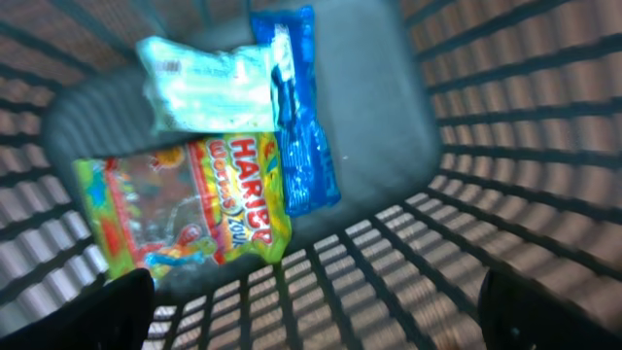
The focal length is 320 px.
Relative to the gripper's fingertips, the blue snack packet at column 282, row 28 is positioned 29 mm left, 67 mm up and 262 mm forward.
Laterally, the basket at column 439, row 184 lies away from the gripper tips by 140 mm right.
In the wrist camera view, aligning the jaws with the pale green packet at column 208, row 88 takes a move of 96 mm left and 17 mm up.
Moving straight along its axis, the tool tip reaches the level of the pale green packet at column 208, row 88 after 225 mm.
Measured against the claw, the colourful packet at column 185, row 202 lies left.
